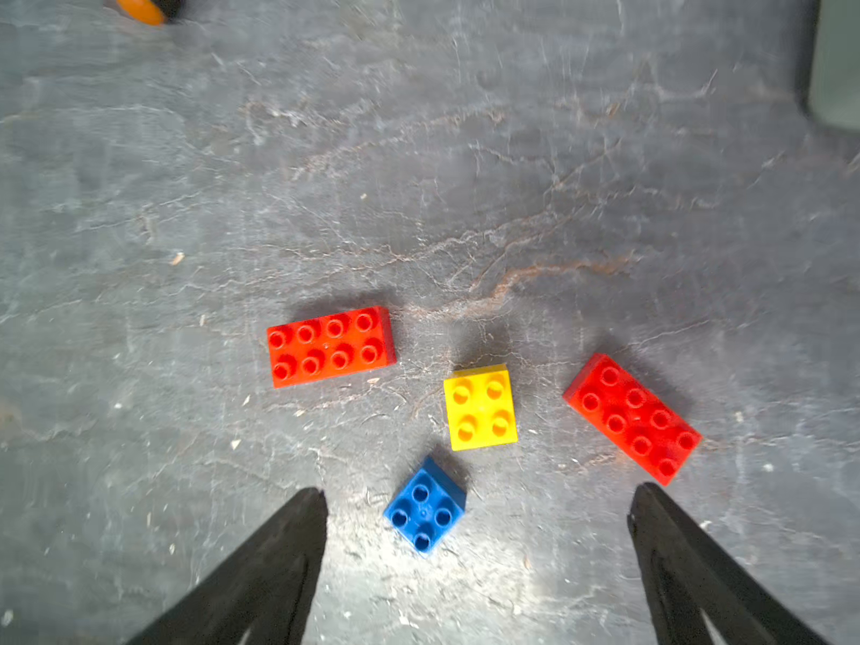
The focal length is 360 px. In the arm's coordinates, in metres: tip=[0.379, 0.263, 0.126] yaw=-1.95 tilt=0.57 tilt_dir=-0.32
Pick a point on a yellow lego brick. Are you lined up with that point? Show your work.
Yellow lego brick: pixel (480, 404)
Spot straight below the gripper: (487, 445)
Gap right in the picture ≈ -0.003 m
Gap up in the picture ≈ 0.017 m
Picture right, in the arm's axes = (cos(yaw), sin(yaw)) = (cos(-1.95), sin(-1.95)) = (-0.370, -0.929)
Picture up, in the arm's axes = (-sin(yaw), cos(yaw)) = (0.929, -0.370)
Move = gap right × picture right + gap up × picture up = -0.003 × (-0.370, -0.929) + 0.017 × (0.929, -0.370) = (0.017, -0.004) m
Goal = tip + move = (0.379, 0.263) + (0.017, -0.004) = (0.396, 0.259) m
Length of the move = √(0.017² + (-0.004)²) = 0.017 m
Lined up (within 0.02 m)? 0.017 < 0.02, so yes
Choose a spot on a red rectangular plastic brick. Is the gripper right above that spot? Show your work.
Red rectangular plastic brick: pixel (616, 404)
Spot straight below the gripper: (487, 445)
Gap right in the picture ≈ 0.068 m
Gap up in the picture ≈ 0.015 m
Picture right, in the arm's axes = (cos(yaw), sin(yaw)) = (cos(-1.95), sin(-1.95)) = (-0.370, -0.929)
Picture up, in the arm's axes = (-sin(yaw), cos(yaw)) = (0.929, -0.370)
Move = gap right × picture right + gap up × picture up = 0.068 × (-0.370, -0.929) + 0.015 × (0.929, -0.370) = (-0.011, -0.069) m
Goal = tip + move = (0.379, 0.263) + (-0.011, -0.069) = (0.368, 0.194) m
Length of the move = √((-0.011)² + (-0.069)²) = 0.070 m
Lined up (within 0.02 m)? 0.070 ≥ 0.02, so no
